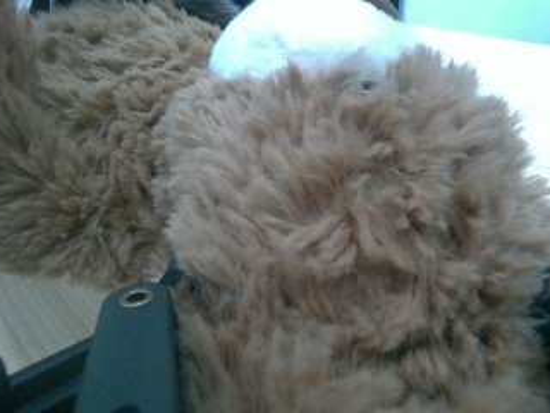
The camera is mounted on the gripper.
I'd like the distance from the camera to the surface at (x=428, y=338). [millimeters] 65mm
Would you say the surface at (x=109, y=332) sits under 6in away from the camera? Yes
